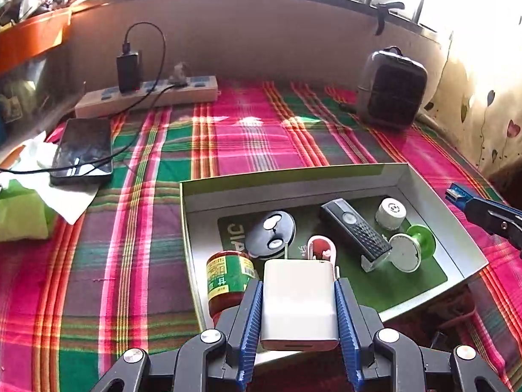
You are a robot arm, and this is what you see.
**Question:** need width of the white cap seen at (390, 215)
Give it in centimetres.
**Answer:** Probably around 2.6 centimetres.

